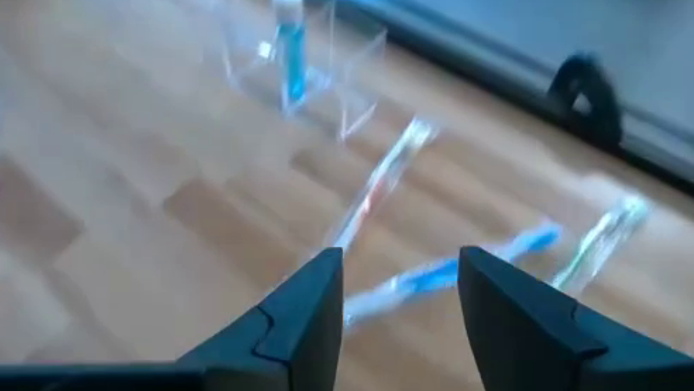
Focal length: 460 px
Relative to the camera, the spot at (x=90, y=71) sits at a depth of 426 mm.
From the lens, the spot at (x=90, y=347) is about 280 mm away.
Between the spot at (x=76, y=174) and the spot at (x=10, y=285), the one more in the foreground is the spot at (x=10, y=285).
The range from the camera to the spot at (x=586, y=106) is 395 mm.
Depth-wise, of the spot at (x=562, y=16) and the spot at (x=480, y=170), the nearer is the spot at (x=480, y=170).
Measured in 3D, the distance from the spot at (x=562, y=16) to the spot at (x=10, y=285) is 2363 mm.
